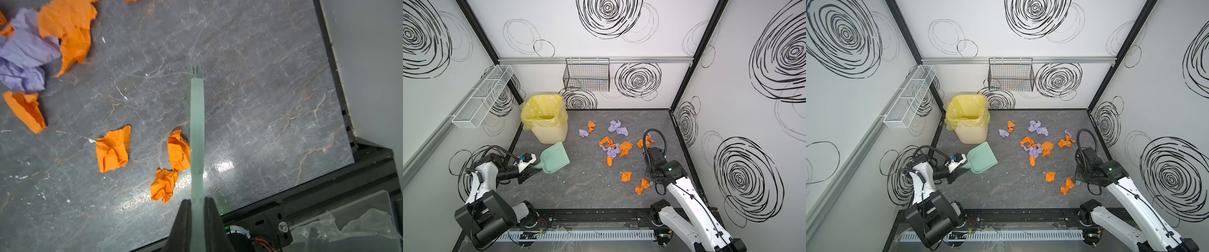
### Compute the depth of the spot at pixel (343, 216) in camera coordinates. Use a full sentence.
The spot at pixel (343, 216) has a depth from the camera of 9.6 inches.

### Compute the depth of the spot at pixel (362, 48) in camera coordinates. Use a full sentence.
The spot at pixel (362, 48) has a depth from the camera of 9.2 inches.

### Compute the depth of the spot at pixel (117, 237) in camera coordinates. Use a full sentence.
The spot at pixel (117, 237) has a depth from the camera of 9.4 inches.

### Compute the depth of the spot at pixel (90, 23) in camera coordinates. Use a full sentence.
The spot at pixel (90, 23) has a depth from the camera of 8.7 inches.

### Compute the depth of the spot at pixel (137, 42) in camera coordinates. Use a full sentence.
The spot at pixel (137, 42) has a depth from the camera of 8.7 inches.

### Compute the depth of the spot at pixel (361, 103) in camera coordinates. Use a full sentence.
The spot at pixel (361, 103) has a depth from the camera of 9.9 inches.

### does the spot at pixel (305, 90) exceed 12 inches in distance from the camera
Return a boolean.
false

### In the actual world, the spot at pixel (90, 23) is how far from the spot at pixel (117, 237)? Use a full sentence.
The distance of the spot at pixel (90, 23) from the spot at pixel (117, 237) is about 13.0 inches.

